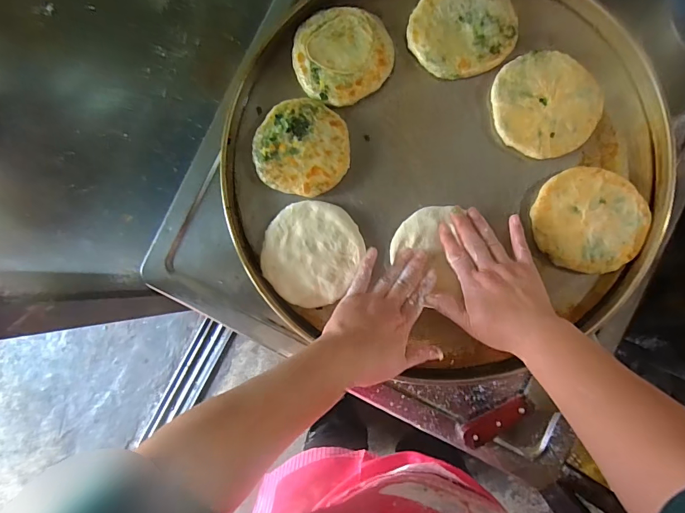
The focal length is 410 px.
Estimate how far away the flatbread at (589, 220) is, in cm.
48.2
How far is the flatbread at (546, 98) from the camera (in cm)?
49.2
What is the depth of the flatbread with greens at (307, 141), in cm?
51.6
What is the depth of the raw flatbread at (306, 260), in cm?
51.0
